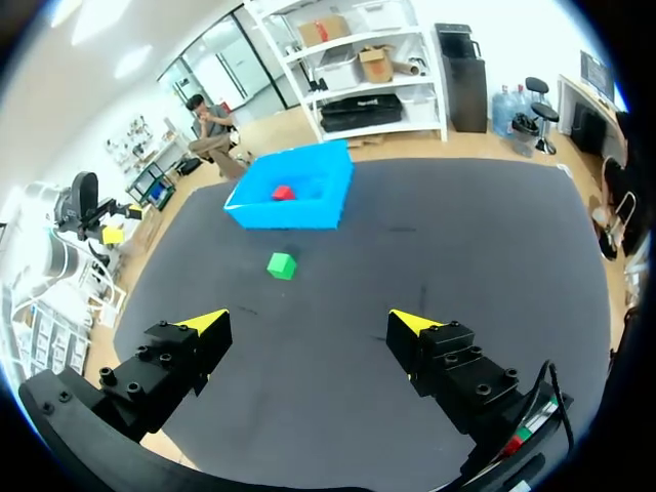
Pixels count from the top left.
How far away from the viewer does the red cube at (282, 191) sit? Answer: approx. 42.2 cm
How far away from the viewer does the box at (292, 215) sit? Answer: approx. 35.7 cm
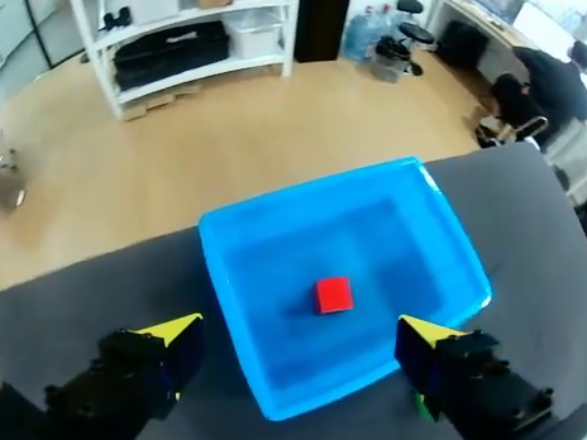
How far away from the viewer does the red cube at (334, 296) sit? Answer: approx. 22.3 cm
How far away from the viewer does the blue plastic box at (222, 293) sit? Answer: approx. 18.0 cm
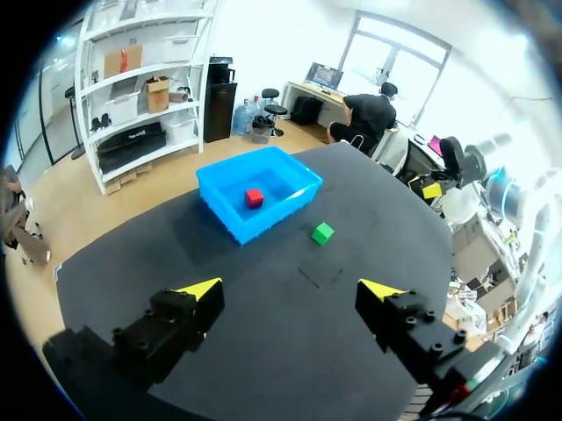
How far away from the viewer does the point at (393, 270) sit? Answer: approx. 37.5 cm
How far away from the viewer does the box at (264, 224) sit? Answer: approx. 33.5 cm
